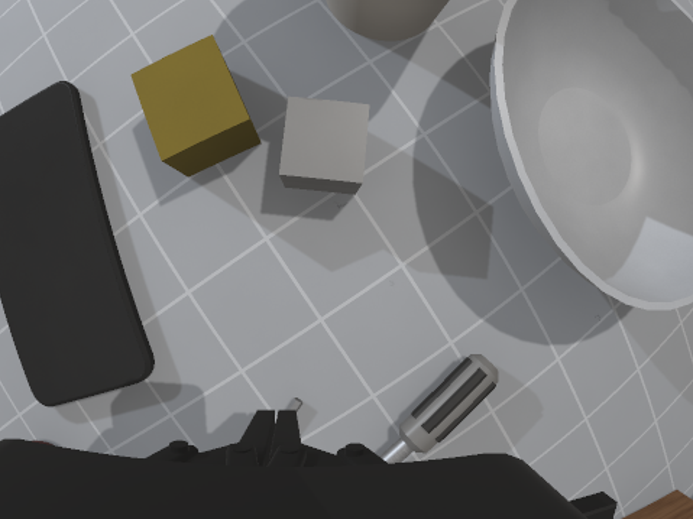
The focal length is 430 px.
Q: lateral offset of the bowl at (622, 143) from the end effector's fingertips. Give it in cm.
right by 16.8 cm

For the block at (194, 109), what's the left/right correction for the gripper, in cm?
left by 3.1 cm

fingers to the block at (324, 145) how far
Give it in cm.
9.9 cm

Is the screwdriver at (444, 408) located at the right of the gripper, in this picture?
yep

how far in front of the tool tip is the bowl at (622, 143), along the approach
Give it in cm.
3.9 cm

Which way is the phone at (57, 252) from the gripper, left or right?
left

